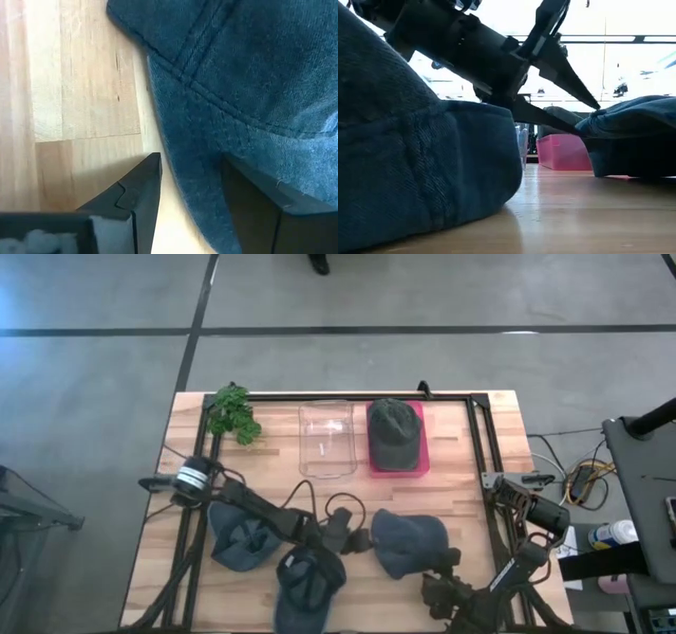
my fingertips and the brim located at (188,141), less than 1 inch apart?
yes
